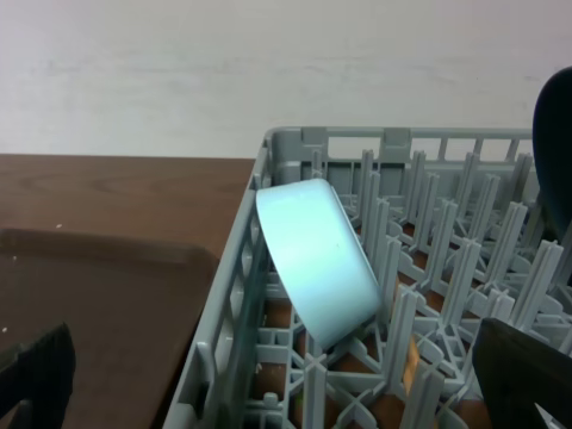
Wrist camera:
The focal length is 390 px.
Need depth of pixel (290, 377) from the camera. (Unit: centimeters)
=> The z-distance from the camera to pixel (290, 377) is 26.3 cm.
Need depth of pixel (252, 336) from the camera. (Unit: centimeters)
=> The z-distance from the camera to pixel (252, 336) is 27.3 cm.
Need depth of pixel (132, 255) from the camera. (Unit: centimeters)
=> The z-distance from the camera to pixel (132, 255) is 40.0 cm.
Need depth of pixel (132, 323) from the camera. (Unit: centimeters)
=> The z-distance from the camera to pixel (132, 323) is 32.1 cm.
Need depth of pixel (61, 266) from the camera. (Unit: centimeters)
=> The z-distance from the camera to pixel (61, 266) is 38.6 cm.
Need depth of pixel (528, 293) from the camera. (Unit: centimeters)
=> The z-distance from the camera to pixel (528, 293) is 28.5 cm.
